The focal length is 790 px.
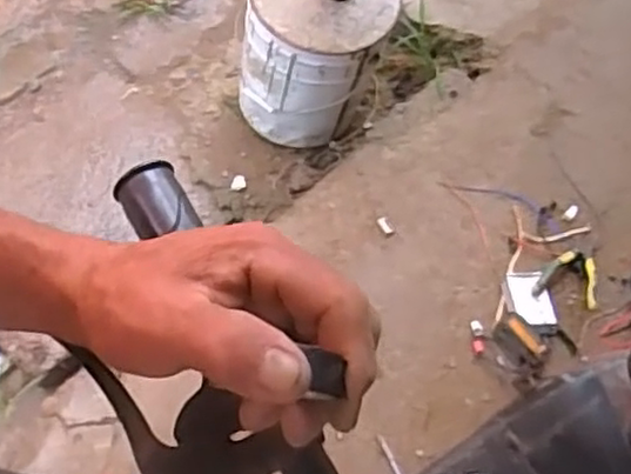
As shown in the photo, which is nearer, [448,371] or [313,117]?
[448,371]

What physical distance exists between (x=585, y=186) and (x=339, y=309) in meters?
1.452

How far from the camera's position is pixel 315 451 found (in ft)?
1.216

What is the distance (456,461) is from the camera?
1.090 meters

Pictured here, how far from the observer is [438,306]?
1.497 m

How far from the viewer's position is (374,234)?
156.0cm

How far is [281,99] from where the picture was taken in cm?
164.8

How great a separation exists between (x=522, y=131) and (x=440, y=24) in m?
0.344

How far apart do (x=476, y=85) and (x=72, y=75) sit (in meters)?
0.956

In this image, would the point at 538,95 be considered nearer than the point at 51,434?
No

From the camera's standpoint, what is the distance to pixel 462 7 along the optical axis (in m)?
1.839

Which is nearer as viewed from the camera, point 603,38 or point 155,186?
point 155,186

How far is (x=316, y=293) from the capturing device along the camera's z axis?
0.297 metres

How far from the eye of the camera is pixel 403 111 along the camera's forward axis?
1.726 metres

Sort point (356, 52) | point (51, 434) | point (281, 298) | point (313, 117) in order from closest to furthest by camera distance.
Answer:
point (281, 298), point (51, 434), point (356, 52), point (313, 117)

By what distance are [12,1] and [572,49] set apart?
1.386m

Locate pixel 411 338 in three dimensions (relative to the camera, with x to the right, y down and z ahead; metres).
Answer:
(0.172, 0.182, 1.471)

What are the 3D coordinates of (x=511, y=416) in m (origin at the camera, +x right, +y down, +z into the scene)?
(0.260, 0.239, 1.106)

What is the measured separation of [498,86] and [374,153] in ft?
1.086

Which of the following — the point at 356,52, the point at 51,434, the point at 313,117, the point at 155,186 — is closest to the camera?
the point at 155,186

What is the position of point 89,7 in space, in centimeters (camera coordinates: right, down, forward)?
(-58.0, -59.0, 196.1)

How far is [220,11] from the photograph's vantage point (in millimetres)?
1957

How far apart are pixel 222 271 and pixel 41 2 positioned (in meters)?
1.927
